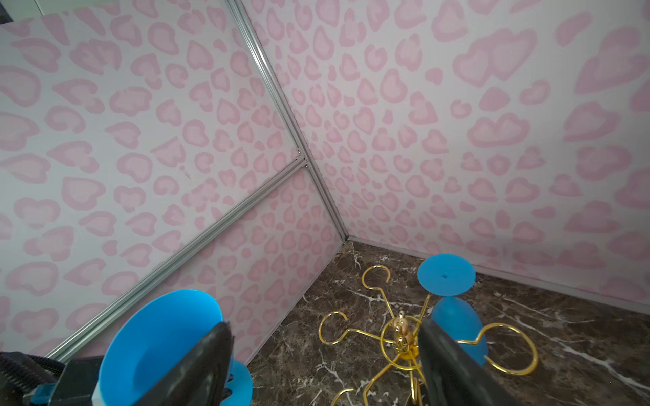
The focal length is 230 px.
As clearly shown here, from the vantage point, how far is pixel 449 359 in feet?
0.231

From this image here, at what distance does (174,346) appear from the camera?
0.213 meters

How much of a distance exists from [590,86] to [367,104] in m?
0.407

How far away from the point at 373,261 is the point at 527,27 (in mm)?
683

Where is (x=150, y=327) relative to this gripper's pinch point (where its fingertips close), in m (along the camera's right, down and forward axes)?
(-0.152, 0.052, 0.107)

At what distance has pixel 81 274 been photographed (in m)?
0.530

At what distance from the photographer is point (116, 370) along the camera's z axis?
17.4 centimetres

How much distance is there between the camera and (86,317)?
0.537 metres

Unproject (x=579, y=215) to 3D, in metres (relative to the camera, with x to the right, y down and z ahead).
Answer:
(0.506, 0.020, 0.447)

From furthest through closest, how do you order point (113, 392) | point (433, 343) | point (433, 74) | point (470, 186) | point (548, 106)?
point (470, 186) > point (433, 74) > point (548, 106) > point (113, 392) > point (433, 343)

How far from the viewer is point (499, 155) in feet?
1.581

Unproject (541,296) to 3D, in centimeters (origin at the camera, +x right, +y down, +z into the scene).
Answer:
(50.9, 20.2, 53.0)

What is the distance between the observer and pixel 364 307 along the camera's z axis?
2.331ft

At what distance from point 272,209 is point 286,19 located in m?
0.549

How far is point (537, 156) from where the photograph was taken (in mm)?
441

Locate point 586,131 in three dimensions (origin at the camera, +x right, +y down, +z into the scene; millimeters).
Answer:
(442, -115, 381)

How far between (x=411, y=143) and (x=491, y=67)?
0.217 m

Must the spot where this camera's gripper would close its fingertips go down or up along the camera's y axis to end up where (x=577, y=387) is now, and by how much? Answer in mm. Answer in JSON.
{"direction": "down", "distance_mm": 252}

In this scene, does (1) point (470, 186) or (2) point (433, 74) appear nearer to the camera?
(2) point (433, 74)

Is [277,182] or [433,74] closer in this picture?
[433,74]

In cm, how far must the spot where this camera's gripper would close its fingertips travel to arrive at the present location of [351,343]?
63.8

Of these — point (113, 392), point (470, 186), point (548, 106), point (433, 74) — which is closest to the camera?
point (113, 392)

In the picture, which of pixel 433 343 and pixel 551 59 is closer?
pixel 433 343

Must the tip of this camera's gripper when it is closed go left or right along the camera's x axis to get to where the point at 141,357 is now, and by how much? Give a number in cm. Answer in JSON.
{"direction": "left", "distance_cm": 15.5}

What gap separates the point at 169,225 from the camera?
0.637 m

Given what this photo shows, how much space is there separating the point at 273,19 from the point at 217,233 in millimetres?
612

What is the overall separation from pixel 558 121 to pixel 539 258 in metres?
0.316
